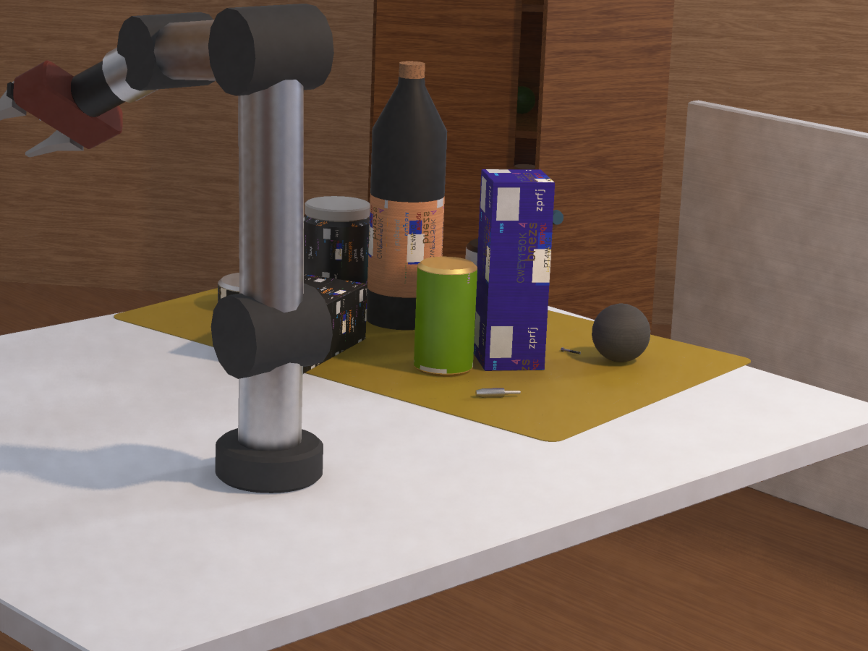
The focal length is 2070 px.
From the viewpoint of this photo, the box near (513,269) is 2.28 m away.
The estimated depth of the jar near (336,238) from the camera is 2.48 m.
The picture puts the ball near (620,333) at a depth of 2.32 m.
